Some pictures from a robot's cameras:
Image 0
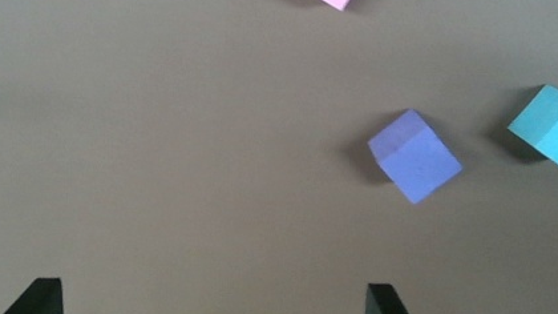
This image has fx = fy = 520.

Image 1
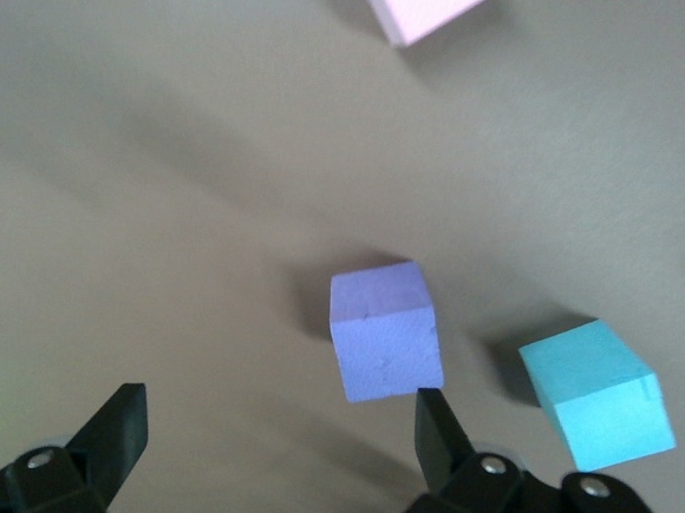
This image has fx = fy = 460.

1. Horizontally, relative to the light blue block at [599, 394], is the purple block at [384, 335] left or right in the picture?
left
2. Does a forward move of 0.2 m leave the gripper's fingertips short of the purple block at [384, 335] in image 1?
no
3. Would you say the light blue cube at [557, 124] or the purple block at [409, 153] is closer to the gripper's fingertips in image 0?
the purple block
